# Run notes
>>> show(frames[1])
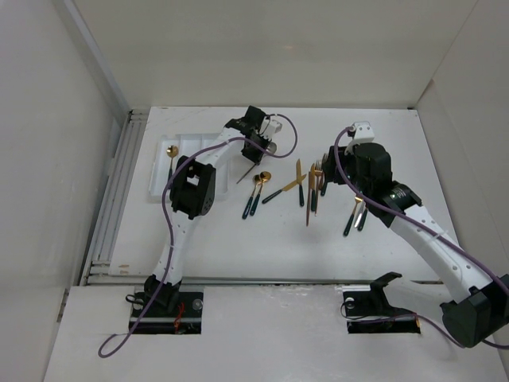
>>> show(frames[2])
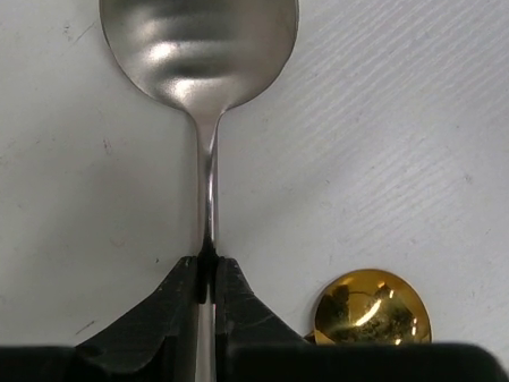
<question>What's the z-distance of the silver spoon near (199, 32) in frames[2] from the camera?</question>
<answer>Approximately 12.0 cm.</answer>
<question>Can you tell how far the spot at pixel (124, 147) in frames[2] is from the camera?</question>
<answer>Approximately 13.3 cm.</answer>
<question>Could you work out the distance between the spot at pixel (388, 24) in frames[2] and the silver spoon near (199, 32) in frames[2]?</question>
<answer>Approximately 5.3 cm.</answer>
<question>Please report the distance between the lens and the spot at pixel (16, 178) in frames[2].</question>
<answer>Approximately 13.2 cm.</answer>
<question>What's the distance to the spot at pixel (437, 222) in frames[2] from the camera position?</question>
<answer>Approximately 15.2 cm.</answer>
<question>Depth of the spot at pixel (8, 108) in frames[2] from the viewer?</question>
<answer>Approximately 12.5 cm.</answer>
